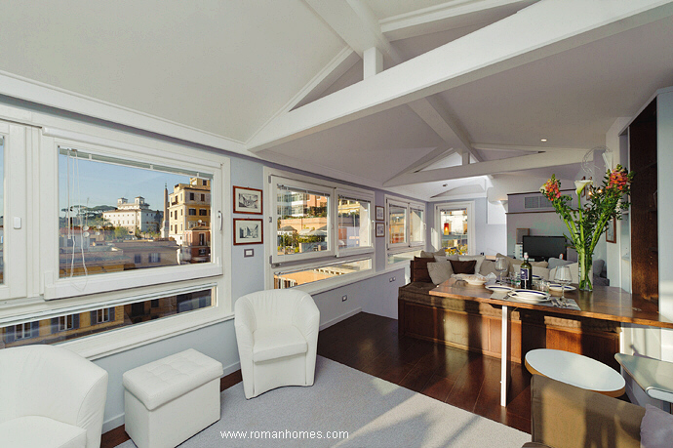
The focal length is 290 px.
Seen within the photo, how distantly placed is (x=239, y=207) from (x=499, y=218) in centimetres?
607

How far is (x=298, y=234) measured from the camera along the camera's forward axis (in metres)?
3.68

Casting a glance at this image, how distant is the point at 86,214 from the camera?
1984 millimetres

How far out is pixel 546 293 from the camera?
210 cm

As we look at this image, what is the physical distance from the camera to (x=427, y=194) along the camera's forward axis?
700cm

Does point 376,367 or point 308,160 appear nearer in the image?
point 376,367

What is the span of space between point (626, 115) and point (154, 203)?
3.81 metres

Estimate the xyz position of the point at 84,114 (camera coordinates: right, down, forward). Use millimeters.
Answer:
(-1676, -726, 1902)

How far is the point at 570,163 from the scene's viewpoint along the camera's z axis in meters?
3.37

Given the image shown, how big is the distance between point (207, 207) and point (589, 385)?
2977mm

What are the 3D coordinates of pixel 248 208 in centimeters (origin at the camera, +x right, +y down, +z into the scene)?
(-92, -16, 298)

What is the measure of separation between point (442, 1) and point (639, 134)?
6.00 feet

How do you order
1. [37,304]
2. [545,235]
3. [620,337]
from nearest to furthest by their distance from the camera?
[37,304], [620,337], [545,235]

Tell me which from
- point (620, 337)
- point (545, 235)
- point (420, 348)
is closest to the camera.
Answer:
point (620, 337)

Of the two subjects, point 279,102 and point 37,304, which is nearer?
point 37,304

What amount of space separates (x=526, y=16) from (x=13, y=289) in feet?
10.0

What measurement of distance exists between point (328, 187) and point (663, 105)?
10.5ft

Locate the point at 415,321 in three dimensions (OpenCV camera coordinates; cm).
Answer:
(100, 123, 360)

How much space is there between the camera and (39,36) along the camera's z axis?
153 centimetres

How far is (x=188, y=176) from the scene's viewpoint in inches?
101

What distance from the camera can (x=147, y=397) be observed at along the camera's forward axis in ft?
5.58

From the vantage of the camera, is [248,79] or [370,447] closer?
[370,447]

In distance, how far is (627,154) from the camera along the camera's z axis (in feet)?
7.48
